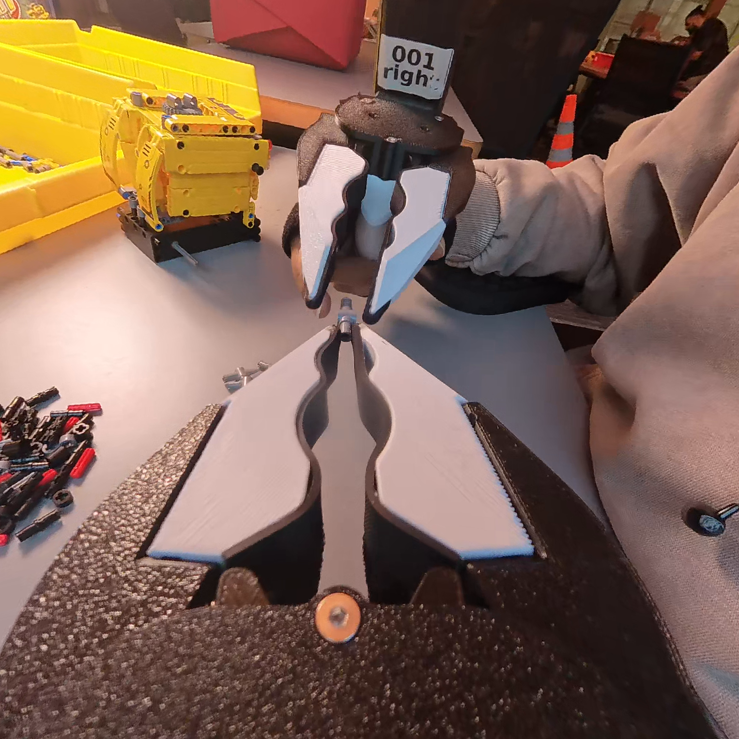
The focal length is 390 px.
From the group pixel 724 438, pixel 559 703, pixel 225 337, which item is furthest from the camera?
pixel 225 337

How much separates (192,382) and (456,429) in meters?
0.205

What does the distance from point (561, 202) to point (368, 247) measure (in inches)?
7.94

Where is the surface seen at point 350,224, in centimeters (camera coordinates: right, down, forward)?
(-1.2, -8.5, 23.0)

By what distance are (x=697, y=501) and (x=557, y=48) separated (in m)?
1.126

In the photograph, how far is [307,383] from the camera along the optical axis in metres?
0.103

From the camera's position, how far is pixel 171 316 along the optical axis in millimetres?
285

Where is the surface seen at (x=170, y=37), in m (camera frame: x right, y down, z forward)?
(-0.446, -0.736, 0.841)

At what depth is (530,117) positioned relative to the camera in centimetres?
95.9

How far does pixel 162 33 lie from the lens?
32.35 inches

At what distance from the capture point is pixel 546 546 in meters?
0.067

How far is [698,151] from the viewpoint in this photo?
0.934ft

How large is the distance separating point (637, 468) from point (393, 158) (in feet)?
0.704

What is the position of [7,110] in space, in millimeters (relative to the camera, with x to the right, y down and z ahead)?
(-388, -276, 394)

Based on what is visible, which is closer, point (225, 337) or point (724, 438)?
point (724, 438)

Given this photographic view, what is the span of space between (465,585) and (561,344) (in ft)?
1.112

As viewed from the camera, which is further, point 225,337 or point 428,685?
point 225,337

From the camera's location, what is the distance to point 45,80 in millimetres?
372

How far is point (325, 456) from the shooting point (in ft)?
0.741

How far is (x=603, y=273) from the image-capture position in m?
0.393

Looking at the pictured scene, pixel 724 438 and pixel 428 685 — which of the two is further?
pixel 724 438

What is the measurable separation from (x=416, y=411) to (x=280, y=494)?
1.51 inches

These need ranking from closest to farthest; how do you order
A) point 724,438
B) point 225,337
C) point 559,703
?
point 559,703
point 724,438
point 225,337
